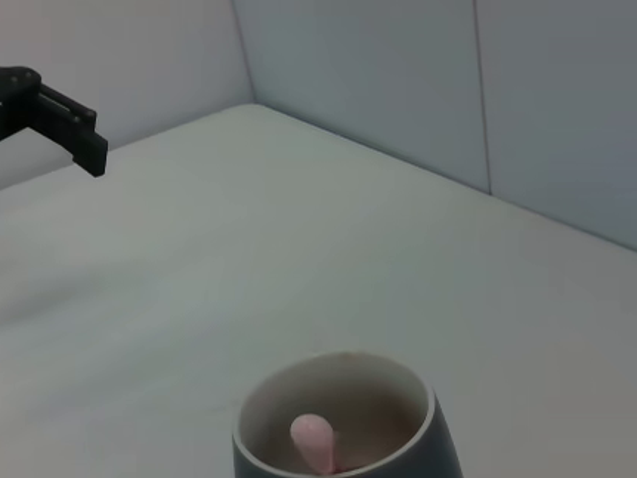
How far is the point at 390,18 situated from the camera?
27.76 inches

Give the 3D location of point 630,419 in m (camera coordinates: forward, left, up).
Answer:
(0.438, -0.150, -0.087)

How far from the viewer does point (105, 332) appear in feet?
1.953

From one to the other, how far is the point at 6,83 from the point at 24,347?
0.194 metres

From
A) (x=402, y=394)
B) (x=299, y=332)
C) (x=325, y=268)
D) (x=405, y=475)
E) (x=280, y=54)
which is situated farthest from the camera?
(x=280, y=54)

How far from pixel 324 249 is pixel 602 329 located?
8.40 inches

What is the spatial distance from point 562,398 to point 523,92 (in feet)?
0.747

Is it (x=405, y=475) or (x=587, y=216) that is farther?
(x=587, y=216)

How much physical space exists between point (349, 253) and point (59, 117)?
23.0cm

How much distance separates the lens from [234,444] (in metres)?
0.332

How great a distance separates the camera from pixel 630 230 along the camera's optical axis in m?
0.564

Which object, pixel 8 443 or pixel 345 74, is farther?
pixel 345 74

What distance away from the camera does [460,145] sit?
2.255 feet

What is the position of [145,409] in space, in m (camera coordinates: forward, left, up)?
(0.509, 0.100, -0.098)

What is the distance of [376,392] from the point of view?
36.9 centimetres

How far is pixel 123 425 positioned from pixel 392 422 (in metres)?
0.195

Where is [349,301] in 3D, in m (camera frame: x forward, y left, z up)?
(0.578, -0.020, -0.040)

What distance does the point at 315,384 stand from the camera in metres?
0.372

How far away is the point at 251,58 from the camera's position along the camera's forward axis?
0.957 metres

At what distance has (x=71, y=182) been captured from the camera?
2.836ft

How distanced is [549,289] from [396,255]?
4.43 inches

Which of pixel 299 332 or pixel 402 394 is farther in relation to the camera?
pixel 299 332

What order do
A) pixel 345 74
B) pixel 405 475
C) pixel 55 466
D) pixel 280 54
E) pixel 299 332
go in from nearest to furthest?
pixel 405 475 < pixel 55 466 < pixel 299 332 < pixel 345 74 < pixel 280 54
